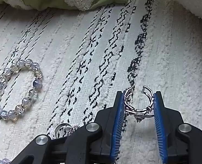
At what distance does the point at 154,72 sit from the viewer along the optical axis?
15.7cm

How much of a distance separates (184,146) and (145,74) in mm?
99

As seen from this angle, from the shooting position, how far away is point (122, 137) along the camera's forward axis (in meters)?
0.138

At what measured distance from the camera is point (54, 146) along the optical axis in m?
0.078

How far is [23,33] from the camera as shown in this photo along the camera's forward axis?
0.722 feet

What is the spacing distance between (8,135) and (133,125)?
13.3cm

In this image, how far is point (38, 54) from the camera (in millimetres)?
196

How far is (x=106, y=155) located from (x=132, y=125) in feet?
0.250

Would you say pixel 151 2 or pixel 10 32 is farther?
pixel 10 32

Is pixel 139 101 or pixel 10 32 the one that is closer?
pixel 139 101

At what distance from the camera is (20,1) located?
8.44 inches

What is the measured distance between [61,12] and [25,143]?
0.176 metres

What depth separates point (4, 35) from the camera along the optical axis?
0.753 feet

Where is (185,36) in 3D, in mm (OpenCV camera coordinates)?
(94, -50, 167)

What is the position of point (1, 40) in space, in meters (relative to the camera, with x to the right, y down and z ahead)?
(-0.160, -0.055, 0.226)

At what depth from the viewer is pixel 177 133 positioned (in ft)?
0.235
